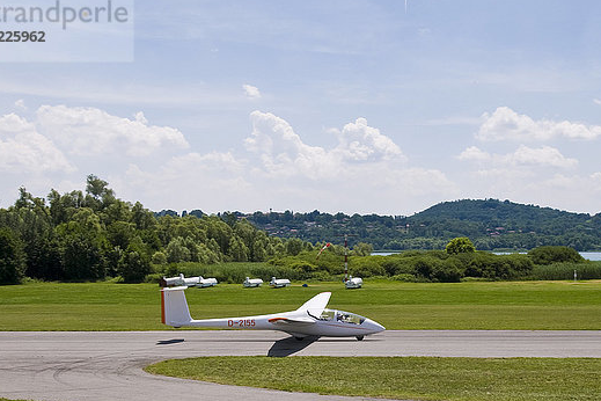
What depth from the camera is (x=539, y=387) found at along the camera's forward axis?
2195 centimetres

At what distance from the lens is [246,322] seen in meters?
34.5

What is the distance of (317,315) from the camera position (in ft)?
108

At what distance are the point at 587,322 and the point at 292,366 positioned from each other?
24499 millimetres

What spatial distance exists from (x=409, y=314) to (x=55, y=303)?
35507 millimetres

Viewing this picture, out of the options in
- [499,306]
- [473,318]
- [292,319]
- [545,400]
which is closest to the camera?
[545,400]

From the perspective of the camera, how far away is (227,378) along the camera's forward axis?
23.9 metres

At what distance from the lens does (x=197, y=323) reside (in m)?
34.8

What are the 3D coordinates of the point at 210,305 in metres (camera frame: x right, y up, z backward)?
(-8.17, -9.50, -58.69)

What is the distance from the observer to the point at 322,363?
27204 mm

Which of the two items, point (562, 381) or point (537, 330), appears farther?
point (537, 330)

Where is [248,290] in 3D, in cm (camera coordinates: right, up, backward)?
(-634, -1094, -7887)

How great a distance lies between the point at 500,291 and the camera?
248 feet

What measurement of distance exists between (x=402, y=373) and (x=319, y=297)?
1432cm

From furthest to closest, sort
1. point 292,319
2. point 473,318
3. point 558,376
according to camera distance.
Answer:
point 473,318, point 292,319, point 558,376

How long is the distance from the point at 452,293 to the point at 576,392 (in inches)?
2019

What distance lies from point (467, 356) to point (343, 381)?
8.23 metres

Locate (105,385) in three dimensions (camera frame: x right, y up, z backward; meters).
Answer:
(-6.77, -6.44, -22.58)

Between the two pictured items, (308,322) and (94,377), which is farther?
(308,322)

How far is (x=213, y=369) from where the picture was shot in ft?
84.3

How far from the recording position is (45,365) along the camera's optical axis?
26.6m

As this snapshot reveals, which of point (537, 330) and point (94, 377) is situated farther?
point (537, 330)

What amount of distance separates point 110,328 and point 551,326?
27037 mm
